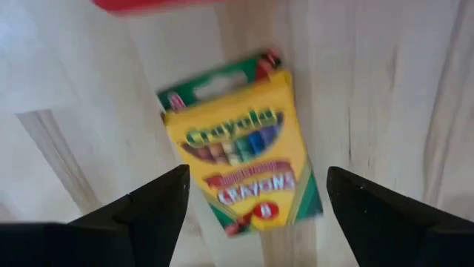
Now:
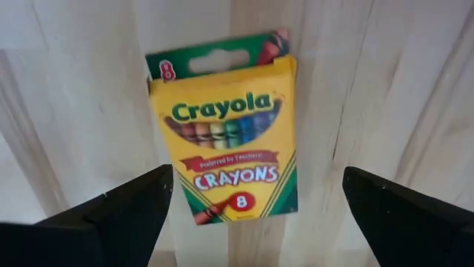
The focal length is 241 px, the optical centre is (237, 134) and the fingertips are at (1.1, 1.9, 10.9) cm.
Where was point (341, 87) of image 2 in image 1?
[342, 89]
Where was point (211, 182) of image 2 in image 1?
[233, 196]
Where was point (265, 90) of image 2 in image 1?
[266, 105]
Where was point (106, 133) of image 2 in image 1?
[136, 164]
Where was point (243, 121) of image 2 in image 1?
[251, 136]
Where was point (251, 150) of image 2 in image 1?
[264, 161]
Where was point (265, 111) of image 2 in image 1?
[270, 124]
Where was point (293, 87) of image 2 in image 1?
[292, 99]
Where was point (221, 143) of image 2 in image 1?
[235, 159]
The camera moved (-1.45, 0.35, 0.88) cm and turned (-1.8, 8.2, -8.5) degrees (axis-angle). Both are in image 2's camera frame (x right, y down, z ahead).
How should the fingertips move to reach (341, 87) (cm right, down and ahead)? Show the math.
Match in image 1: (342, 89)
Lens distortion: small
Corrected for the turn = (342, 89) rotated by (1.8, -8.2, 8.5) degrees = (309, 96)
Shift in x = 309 - 341 = -32 px
Pixels from centre = 309 - 237 = 72 px
Depth = (focal length * move right - pixels from centre * move ahead) / shift = (241 * (-1.45) - 72 * 0.88) / (-32) = (-349.45 - 63.36) / (-32) = -412.81 / (-32) = 12.9 cm
Right of the camera = (x - centre x) * depth / focal length = (341 - 237) * 12.9 / 241 = 5.6 cm
Down from the camera = (y - centre y) * depth / focal length = (87 - 134) * 12.9 / 241 = -2.5 cm
From the fingertips = (right, down, depth) - fingertips = (5.6, -2.5, 12.9) - (1.1, 1.9, 10.9) = (4.5, -4.4, 2.0) cm
Between the fingers? no
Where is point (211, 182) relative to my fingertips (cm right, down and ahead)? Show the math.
Match in image 1: (233, 196)
Lens distortion: small
Corrected for the turn = (233, 196) rotated by (1.8, -8.2, 8.5) degrees = (190, 185)
Shift in x = 190 - 211 = -21 px
Pixels from centre = 190 - 237 = -47 px
Depth = (focal length * move right - pixels from centre * move ahead) / shift = (241 * (-1.45) - (-47) * 0.88) / (-21) = (-349.45 - (-41.36)) / (-21) = -308.09 / (-21) = 14.7 cm
Right of the camera = (x - centre x) * depth / focal length = (211 - 237) * 14.7 / 241 = -1.6 cm
Down from the camera = (y - centre y) * depth / focal length = (182 - 134) * 14.7 / 241 = 2.9 cm
From the fingertips = (right, down, depth) - fingertips = (-1.6, 2.9, 14.7) - (1.1, 1.9, 10.9) = (-2.7, 1.0, 3.8) cm
Between the fingers? no
